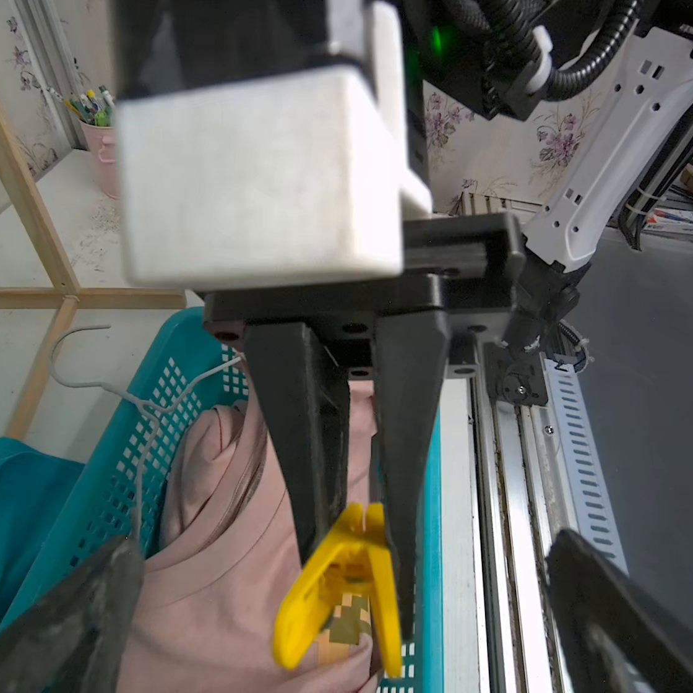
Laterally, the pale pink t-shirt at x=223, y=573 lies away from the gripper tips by 9 centimeters to the left.
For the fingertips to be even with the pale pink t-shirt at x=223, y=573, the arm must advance 13 centimeters.
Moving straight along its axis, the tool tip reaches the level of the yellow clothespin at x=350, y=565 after 1 centimeter.
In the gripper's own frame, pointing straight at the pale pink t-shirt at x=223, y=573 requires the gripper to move down.
